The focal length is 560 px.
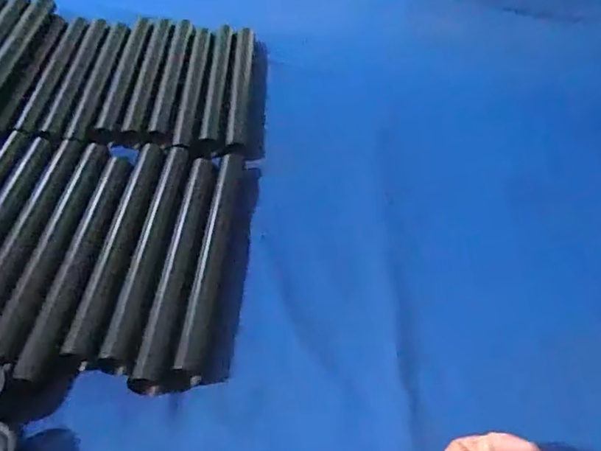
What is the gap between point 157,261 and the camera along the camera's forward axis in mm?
440

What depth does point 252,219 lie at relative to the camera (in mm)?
491

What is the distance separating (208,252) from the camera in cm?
45.1

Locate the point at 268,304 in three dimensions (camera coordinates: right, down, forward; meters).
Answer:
(-0.025, 0.061, 0.430)

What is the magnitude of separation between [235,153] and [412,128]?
7.99 inches

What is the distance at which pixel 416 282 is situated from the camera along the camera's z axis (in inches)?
18.36

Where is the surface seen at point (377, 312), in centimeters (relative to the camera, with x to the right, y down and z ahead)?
(6.0, 6.8, 43.4)

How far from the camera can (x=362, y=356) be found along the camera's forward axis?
0.407m

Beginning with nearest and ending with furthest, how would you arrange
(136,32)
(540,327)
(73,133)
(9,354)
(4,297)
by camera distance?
(9,354), (4,297), (540,327), (73,133), (136,32)

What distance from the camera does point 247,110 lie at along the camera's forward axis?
1.952ft

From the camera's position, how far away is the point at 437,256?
49.5 centimetres

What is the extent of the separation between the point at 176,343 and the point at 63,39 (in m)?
0.446

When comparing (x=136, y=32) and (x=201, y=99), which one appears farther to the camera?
(x=136, y=32)

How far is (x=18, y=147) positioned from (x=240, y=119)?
0.212 metres

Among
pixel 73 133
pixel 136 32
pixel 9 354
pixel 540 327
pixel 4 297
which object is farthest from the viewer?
pixel 136 32

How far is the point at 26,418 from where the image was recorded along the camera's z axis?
34.7 cm

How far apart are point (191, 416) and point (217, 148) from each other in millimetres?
261

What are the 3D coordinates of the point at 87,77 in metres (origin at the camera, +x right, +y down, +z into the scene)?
(-0.237, -0.165, 0.621)

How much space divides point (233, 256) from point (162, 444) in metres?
0.157

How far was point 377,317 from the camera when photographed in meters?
0.431

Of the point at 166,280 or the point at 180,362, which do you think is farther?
the point at 166,280

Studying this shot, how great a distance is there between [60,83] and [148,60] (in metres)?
0.102

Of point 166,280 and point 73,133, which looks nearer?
point 166,280
